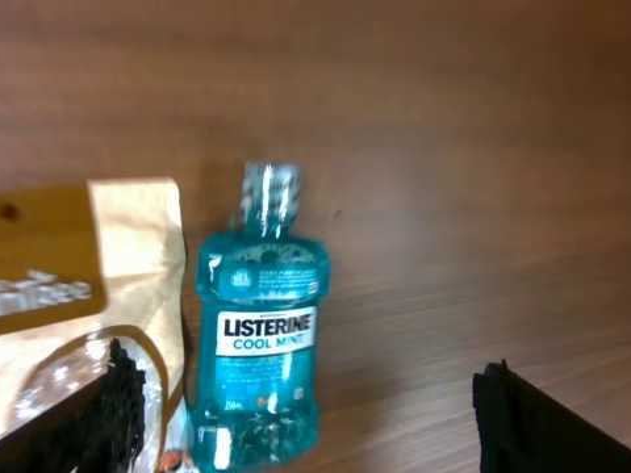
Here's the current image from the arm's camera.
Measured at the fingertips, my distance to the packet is 16.5 cm.
